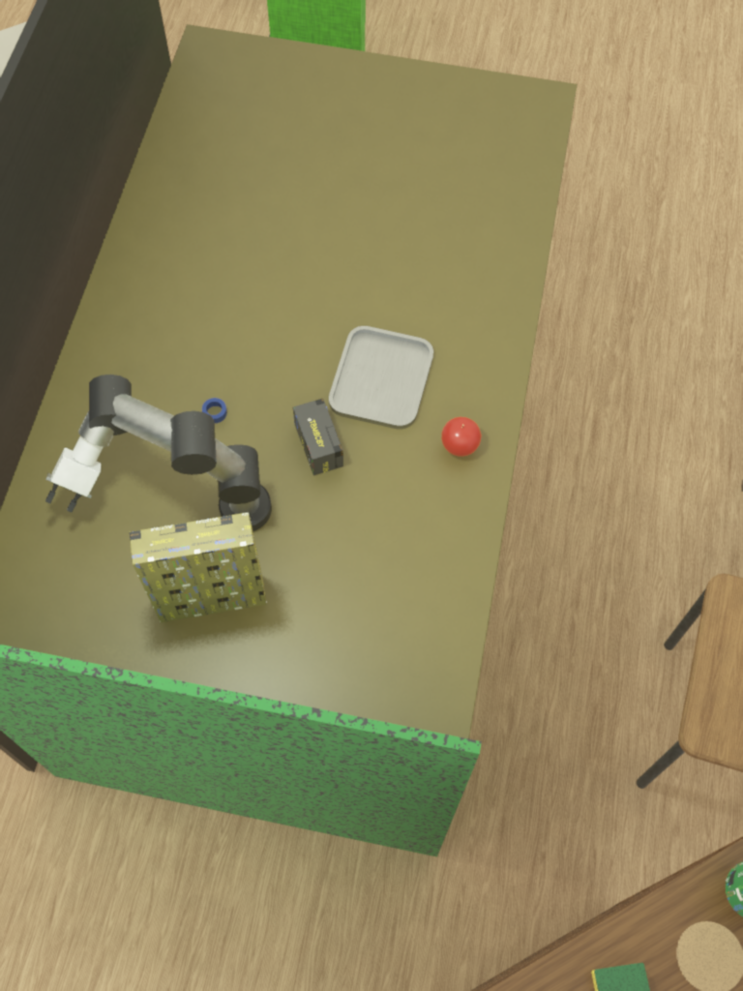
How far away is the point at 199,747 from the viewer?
2148 mm

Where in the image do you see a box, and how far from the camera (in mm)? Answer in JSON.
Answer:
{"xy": [199, 567], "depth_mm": 1873}

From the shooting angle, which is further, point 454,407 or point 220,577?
point 454,407

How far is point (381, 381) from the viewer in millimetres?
2291

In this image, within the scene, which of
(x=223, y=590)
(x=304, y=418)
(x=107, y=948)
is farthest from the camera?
(x=107, y=948)

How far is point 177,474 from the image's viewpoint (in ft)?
7.212

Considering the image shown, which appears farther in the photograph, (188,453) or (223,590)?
(223,590)

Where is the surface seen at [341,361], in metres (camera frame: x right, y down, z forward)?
(-0.060, -0.274, 2.296)

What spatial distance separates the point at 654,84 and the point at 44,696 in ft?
9.884

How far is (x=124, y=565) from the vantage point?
211.3 cm

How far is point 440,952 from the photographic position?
265.6cm

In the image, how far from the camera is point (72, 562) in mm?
2115

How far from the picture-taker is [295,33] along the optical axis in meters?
3.587

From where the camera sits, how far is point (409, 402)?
7.449ft

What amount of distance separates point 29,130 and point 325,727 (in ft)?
4.121

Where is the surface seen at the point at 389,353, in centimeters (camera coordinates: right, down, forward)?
(3.7, -29.3, 232.1)

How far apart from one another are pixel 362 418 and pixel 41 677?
31.14 inches

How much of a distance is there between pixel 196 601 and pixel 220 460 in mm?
265
